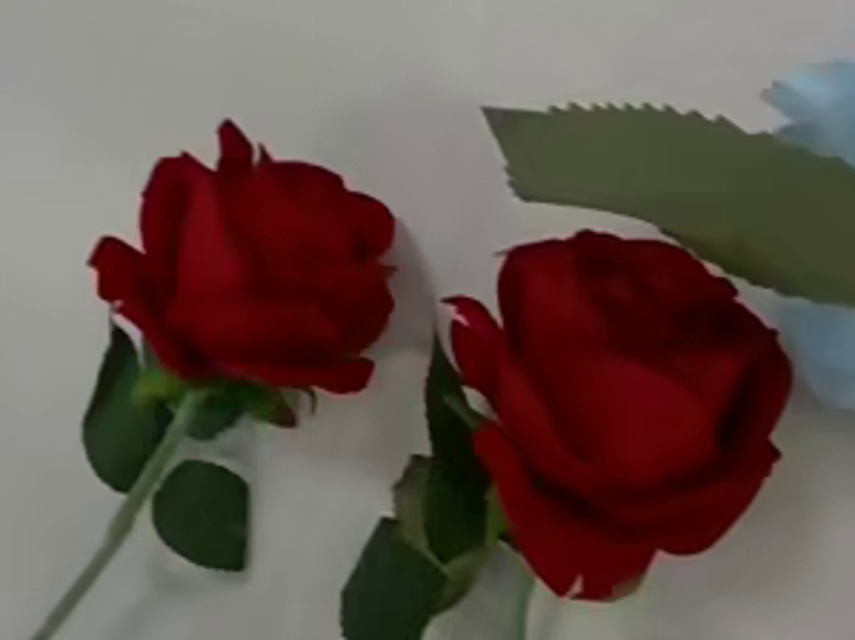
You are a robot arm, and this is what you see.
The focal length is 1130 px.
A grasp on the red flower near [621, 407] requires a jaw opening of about 7.3 cm.
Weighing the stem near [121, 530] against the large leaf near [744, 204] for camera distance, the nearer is the large leaf.
